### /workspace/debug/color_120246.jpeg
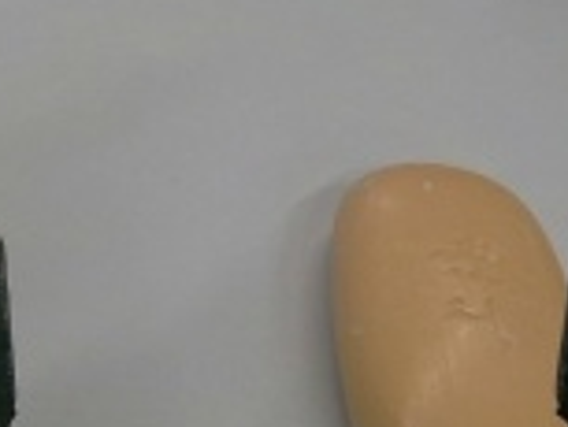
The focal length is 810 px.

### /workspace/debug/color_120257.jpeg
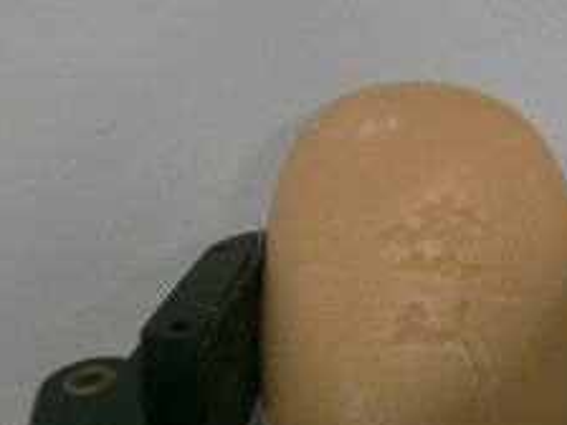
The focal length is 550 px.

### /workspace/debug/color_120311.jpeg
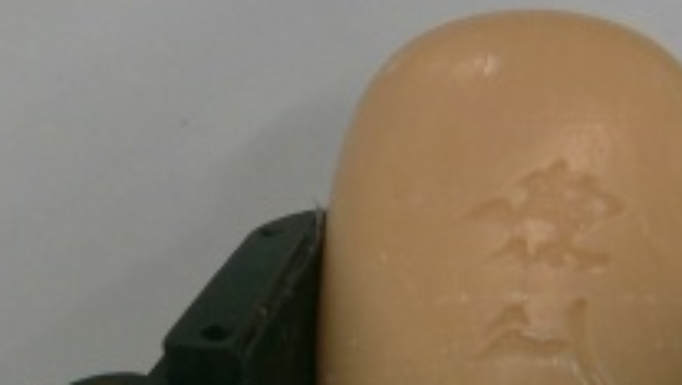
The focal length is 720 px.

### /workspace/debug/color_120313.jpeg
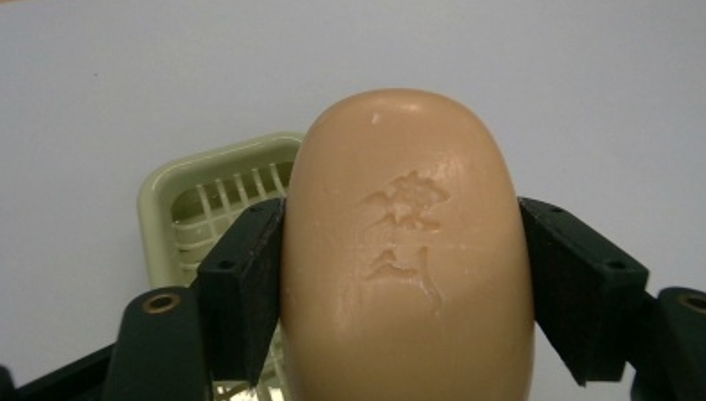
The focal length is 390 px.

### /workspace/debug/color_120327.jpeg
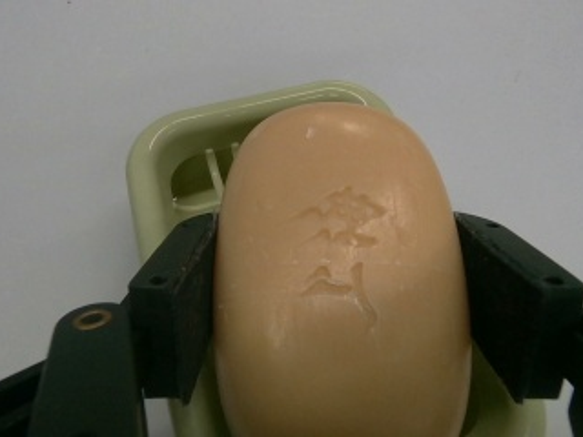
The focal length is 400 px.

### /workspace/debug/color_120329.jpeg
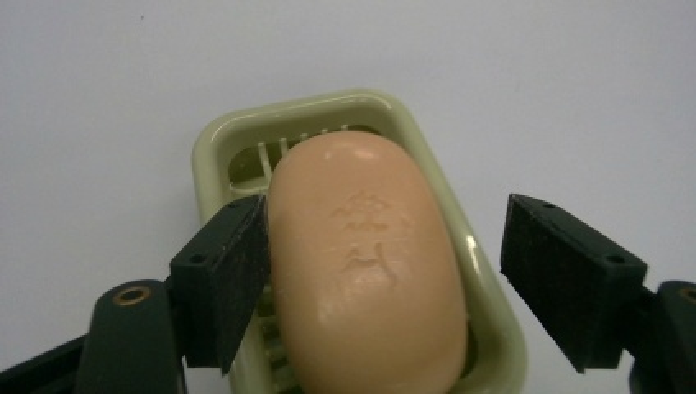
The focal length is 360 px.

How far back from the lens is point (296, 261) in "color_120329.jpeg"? 92 mm
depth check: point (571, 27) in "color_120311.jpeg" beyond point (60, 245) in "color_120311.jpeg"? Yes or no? no
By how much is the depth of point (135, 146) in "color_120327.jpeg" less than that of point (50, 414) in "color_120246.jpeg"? 53 mm
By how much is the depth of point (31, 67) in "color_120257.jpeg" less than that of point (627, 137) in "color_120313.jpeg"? 108 mm
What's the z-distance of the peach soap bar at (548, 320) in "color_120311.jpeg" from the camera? 71 mm
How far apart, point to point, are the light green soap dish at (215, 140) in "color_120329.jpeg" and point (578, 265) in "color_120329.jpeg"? 115 mm
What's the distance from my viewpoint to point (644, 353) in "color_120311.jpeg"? 69 mm
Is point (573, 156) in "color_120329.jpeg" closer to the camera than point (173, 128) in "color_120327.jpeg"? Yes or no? no
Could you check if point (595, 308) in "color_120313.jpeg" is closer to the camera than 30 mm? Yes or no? no
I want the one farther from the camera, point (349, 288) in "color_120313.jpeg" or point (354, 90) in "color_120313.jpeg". point (354, 90) in "color_120313.jpeg"
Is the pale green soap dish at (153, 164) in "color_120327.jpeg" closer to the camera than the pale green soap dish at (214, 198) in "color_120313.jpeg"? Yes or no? yes
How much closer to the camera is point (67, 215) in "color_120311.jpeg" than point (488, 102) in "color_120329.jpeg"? 36 mm
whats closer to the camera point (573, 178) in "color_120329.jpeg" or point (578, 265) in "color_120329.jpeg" point (578, 265) in "color_120329.jpeg"
